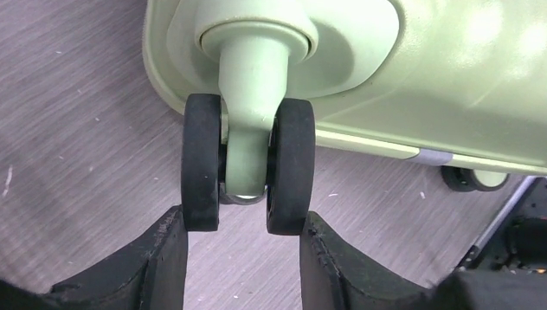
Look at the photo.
(1) How far is the spot at (x=42, y=197) from where the picture was taken in cm? Round it.
Solution: Around 28 centimeters
(2) At what distance from the camera does the spot at (x=295, y=249) appear in cm? Round it.
Solution: Around 37 centimeters
(3) At what distance from the camera does the spot at (x=427, y=227) appear in cm? Round it.
Solution: Around 45 centimeters
(4) Depth estimate for the spot at (x=93, y=297), please. Use cm. Round it.
Solution: Around 6 centimeters
